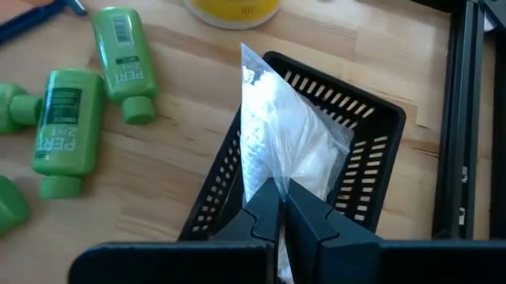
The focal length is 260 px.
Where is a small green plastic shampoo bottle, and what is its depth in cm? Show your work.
Location: (71, 115)
Edges: (58, 198), (77, 70)
Span in pixels = √((77 - 58)² + (198 - 70)²) = 129 px
Real span ≈ 9.7 cm
Distance from the camera = focal length · real span / span in pixels = 260 · 9.7 / 129 = 19.6 cm
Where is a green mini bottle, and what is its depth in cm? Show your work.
Location: (120, 38)
Edges: (103, 71), (150, 60)
Span in pixels = √((150 - 103)² + (71 - 60)²) = 48 px
Real span ≈ 3.7 cm
Distance from the camera = focal length · real span / span in pixels = 260 · 3.7 / 48 = 20.0 cm
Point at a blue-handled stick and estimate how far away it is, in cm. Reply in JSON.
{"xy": [37, 15], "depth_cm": 22.0}
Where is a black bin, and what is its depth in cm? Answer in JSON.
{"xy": [380, 146], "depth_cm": 18.3}
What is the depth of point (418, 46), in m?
0.278
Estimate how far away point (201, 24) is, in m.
0.247
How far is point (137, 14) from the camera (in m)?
0.219
